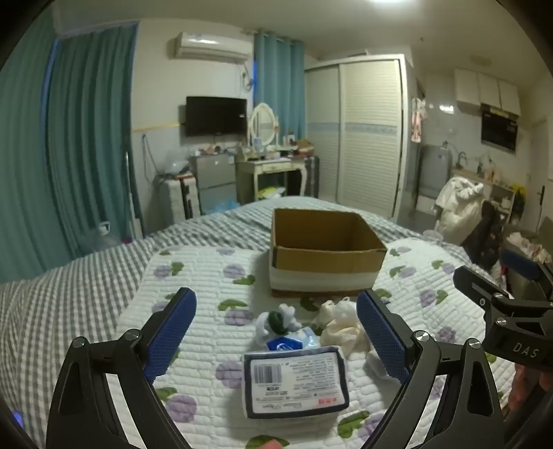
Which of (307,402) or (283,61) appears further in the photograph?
(283,61)

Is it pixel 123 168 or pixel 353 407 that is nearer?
pixel 353 407

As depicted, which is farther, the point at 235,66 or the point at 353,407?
the point at 235,66

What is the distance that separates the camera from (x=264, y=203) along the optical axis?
828 mm

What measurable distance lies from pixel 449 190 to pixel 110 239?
8.591 feet

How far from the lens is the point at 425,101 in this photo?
2.37 m

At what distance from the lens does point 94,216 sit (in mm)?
1493

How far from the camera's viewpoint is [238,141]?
7.469ft

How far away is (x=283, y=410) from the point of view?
0.546ft

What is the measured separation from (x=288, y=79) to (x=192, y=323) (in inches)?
117.33

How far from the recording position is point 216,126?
200.3cm

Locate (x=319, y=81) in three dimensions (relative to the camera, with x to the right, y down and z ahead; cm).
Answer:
(62.6, -205.4, 233.5)

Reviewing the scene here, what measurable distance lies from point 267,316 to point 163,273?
0.851 feet

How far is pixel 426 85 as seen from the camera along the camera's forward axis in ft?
7.29

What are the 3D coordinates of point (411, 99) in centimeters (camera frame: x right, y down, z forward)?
(156.2, -150.2, 169.3)

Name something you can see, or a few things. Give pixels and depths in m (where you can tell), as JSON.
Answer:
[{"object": "cream crumpled cloth", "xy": [340, 326], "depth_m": 0.270}, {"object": "blue-edged tissue pack", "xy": [296, 385], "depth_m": 0.186}, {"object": "open cardboard box", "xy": [327, 247]}, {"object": "flowered quilt", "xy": [194, 276], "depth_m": 0.415}]

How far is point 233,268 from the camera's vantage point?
1.487ft

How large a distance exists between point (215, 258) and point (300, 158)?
2.21m
